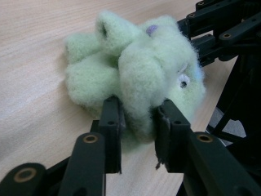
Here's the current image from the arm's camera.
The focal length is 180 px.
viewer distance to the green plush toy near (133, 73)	79 millimetres.
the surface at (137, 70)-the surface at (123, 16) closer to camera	The surface at (137, 70).
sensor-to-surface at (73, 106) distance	111 millimetres.
